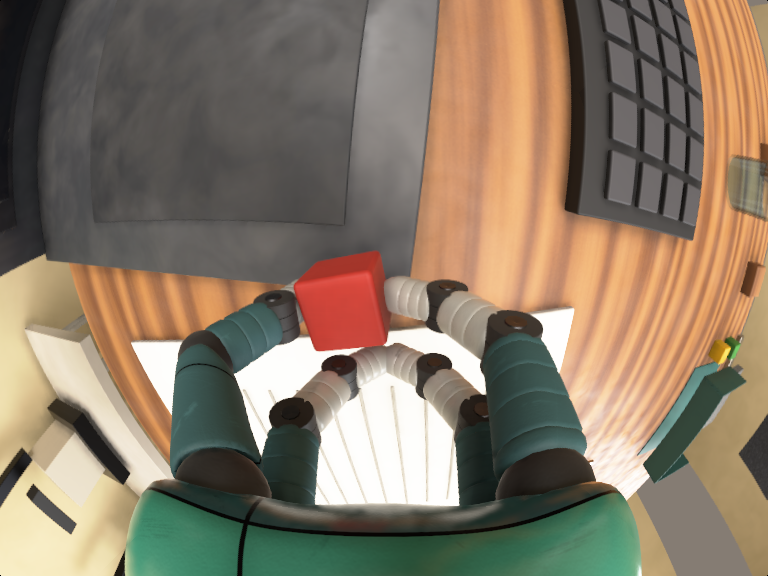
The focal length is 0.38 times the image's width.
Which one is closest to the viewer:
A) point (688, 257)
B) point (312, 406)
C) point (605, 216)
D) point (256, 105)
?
point (312, 406)

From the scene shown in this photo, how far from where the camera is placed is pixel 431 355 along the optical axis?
0.13 meters

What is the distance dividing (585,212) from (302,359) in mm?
225

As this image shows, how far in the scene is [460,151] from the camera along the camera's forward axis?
15.7cm

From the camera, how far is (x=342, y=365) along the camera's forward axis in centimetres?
12.3

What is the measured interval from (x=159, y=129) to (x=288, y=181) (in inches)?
4.11

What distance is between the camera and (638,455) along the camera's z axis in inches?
12.29

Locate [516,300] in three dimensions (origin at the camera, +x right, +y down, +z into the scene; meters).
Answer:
(0.096, 0.009, 0.195)

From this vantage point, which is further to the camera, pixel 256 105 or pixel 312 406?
pixel 256 105

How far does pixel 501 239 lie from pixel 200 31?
0.795 ft

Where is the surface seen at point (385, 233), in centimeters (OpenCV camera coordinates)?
(0.1, -3.0, 15.9)

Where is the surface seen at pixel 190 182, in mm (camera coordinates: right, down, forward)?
(-119, -65, 142)

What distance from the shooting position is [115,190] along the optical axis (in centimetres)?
14.0

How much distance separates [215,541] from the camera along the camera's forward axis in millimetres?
21

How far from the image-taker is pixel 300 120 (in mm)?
132

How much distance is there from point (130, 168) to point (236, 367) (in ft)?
0.59

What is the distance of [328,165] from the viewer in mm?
142

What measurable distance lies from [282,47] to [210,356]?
158 millimetres

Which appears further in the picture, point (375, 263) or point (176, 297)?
point (176, 297)

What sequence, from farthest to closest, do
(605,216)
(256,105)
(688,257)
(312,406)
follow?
(688,257) → (605,216) → (256,105) → (312,406)

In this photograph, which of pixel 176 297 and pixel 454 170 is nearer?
pixel 454 170

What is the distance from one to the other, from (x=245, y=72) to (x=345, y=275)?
0.14 meters

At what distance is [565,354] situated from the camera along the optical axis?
215mm
